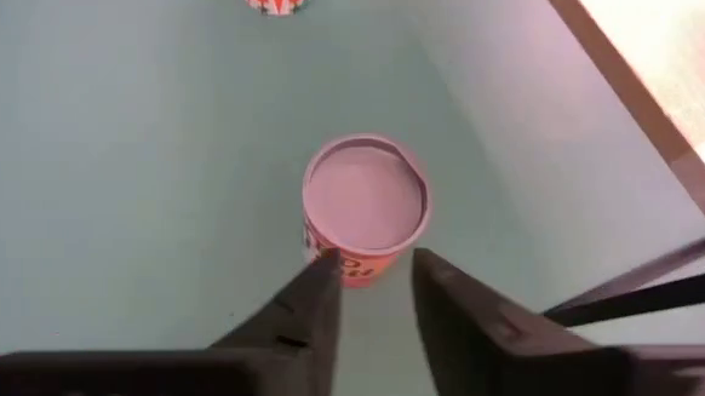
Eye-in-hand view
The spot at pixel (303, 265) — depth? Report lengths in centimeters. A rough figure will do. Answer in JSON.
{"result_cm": 26}

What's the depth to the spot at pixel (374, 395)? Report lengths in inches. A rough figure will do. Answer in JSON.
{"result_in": 9}

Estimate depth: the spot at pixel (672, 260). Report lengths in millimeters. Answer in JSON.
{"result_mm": 298}

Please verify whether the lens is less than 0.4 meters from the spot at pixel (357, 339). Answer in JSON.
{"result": true}

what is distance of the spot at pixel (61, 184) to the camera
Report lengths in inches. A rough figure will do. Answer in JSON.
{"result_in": 10}

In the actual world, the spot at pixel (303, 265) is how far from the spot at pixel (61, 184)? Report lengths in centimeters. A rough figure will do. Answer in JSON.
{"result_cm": 17}

